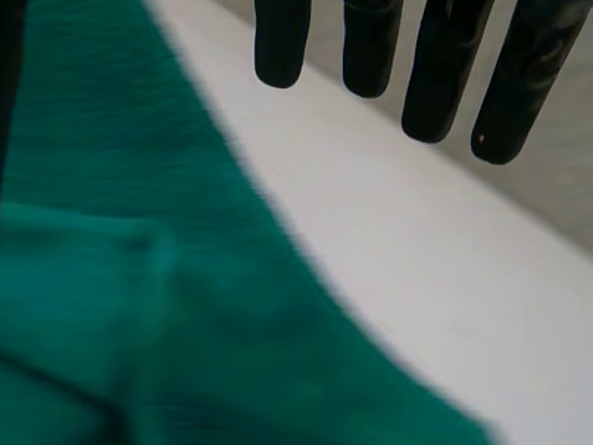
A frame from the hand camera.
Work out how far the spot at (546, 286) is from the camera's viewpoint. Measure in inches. 21.4 inches
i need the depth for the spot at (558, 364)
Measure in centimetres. 44.3 centimetres
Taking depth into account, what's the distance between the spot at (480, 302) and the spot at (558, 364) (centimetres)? 7.3 centimetres
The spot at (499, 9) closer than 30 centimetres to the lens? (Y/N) N
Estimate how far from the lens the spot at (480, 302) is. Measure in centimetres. 47.0 centimetres
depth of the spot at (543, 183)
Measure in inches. 26.6 inches
